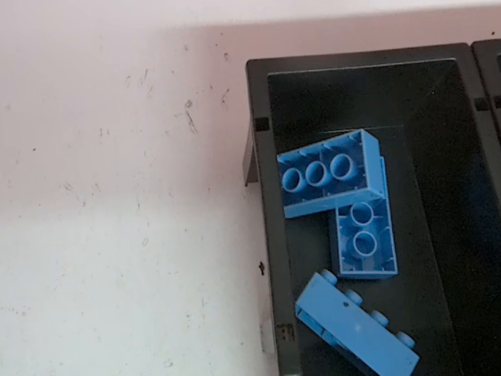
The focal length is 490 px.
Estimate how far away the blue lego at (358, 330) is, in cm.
23.6
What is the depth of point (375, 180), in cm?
25.7
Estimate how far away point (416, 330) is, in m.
0.28
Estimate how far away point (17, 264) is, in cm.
29.2
